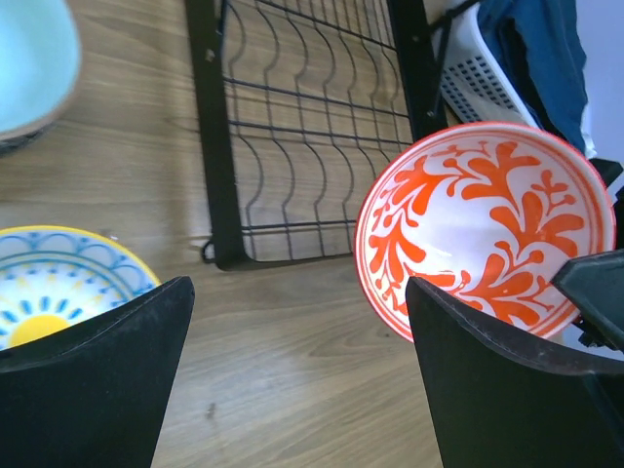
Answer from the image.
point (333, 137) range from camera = 42 cm
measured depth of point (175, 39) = 32 cm
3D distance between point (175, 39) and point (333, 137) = 18 cm
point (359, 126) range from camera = 45 cm
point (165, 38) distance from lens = 32 cm
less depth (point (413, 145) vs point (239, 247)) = Point (413, 145)
